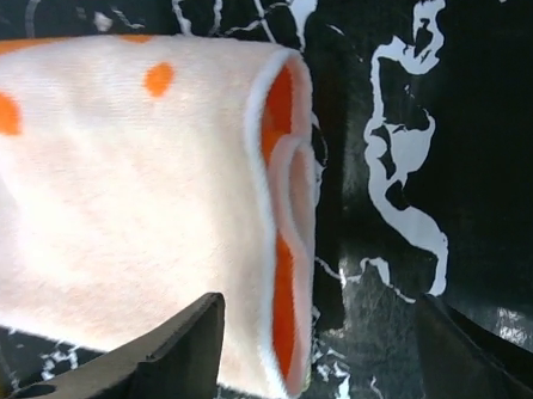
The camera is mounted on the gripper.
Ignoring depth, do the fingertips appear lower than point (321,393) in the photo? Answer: No.
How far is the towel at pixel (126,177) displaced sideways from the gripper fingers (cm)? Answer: Just about 6.9 cm to the left.
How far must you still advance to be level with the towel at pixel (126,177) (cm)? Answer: The towel at pixel (126,177) is 4.5 cm ahead.
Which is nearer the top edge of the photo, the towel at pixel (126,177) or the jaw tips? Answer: The towel at pixel (126,177) is closer to the top edge than the jaw tips.
